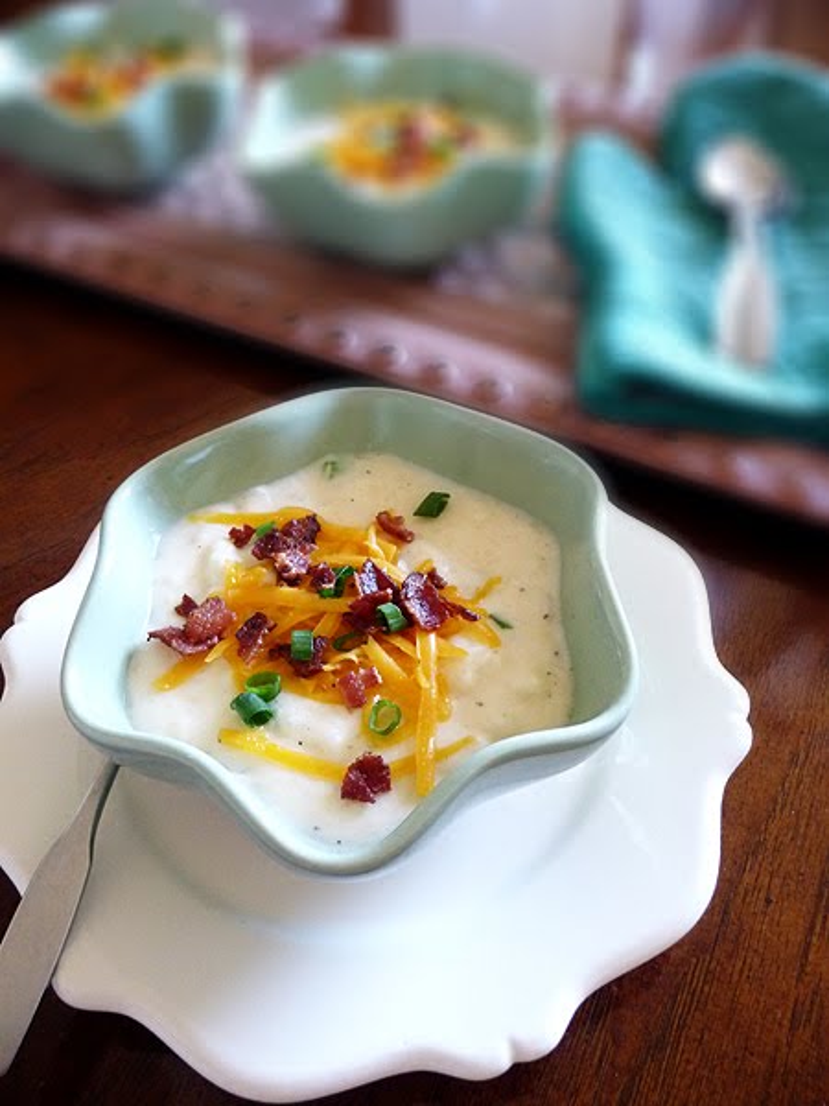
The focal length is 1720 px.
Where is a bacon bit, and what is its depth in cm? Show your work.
Location: (198, 627)
Endpoints: (164, 644), (231, 611)
Span in the image = sqrt((231 - 164)**2 + (644 - 611)**2) = 75 px
True span ~ 2.0 cm
Distance from the camera = focal length * true span / span in the image = 1720 * 2.0 / 75 = 45.9 cm
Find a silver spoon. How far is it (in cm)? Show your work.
Location: (745, 255)
Endpoints: (739, 137), (752, 365)
Span in the image = sqrt((752 - 739)**2 + (365 - 137)**2) = 228 px
True span ~ 10.1 cm
Distance from the camera = focal length * true span / span in the image = 1720 * 10.1 / 228 = 76.2 cm
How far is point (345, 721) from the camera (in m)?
0.458
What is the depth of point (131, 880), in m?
0.432
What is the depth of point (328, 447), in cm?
53.4
